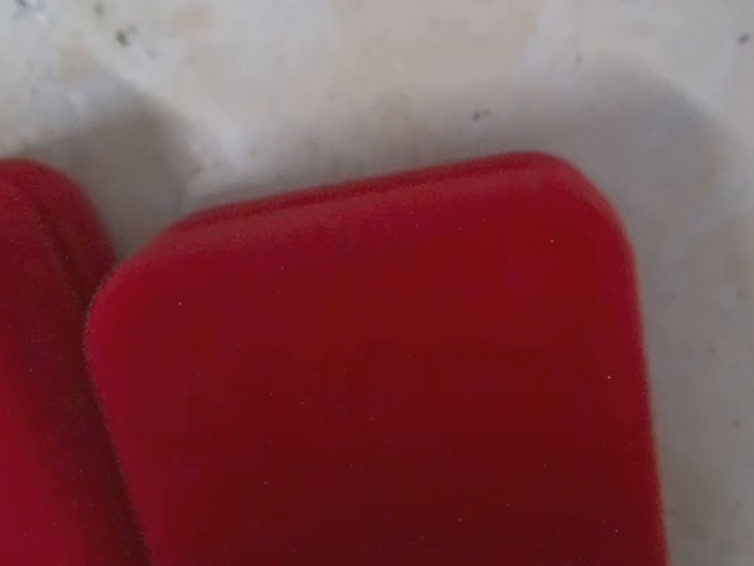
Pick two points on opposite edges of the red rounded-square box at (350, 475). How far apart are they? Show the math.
True span ~ 5.2 cm
Edge pixels: (134, 506), (651, 432)
Span in pixels = sqrt((651 - 134)**2 + (506 - 432)**2) = 522 px
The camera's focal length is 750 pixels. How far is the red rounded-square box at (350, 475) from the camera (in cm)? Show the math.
Depth = focal length * true span / span in pixels = 750 * 5.2 / 522 = 7.5 cm
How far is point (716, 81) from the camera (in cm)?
8.2
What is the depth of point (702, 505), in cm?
9.5
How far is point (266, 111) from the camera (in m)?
0.085
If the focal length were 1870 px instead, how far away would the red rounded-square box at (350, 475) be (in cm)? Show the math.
Depth = focal length * true span / span in pixels = 1870 * 5.2 / 522 = 18.6 cm
